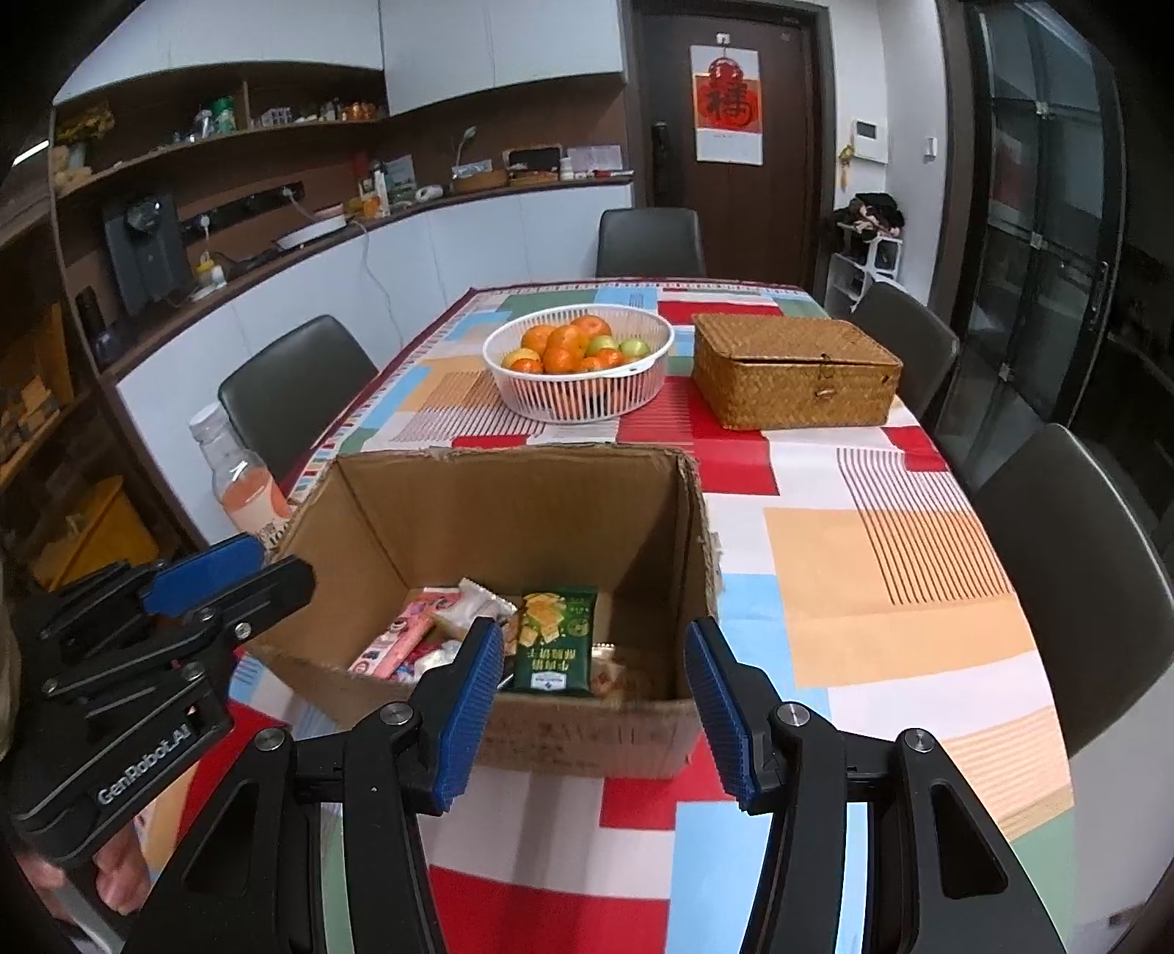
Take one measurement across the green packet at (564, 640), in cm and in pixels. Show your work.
Physical span: about 4.6 cm
Opposite edges: (518, 637), (591, 642)
Span in the image = sqrt((591 - 518)^2 + (642 - 637)^2) = 73 px
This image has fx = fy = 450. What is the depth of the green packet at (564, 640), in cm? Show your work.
Distance = focal length * physical span / span in the image = 450 * 4.6 / 73 = 28.4 cm
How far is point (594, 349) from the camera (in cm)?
57.2
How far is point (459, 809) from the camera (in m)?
0.237
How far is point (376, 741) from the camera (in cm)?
6.4
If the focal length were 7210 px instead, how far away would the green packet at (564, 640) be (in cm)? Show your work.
Distance = focal length * physical span / span in the image = 7210 * 4.6 / 73 = 454.3 cm
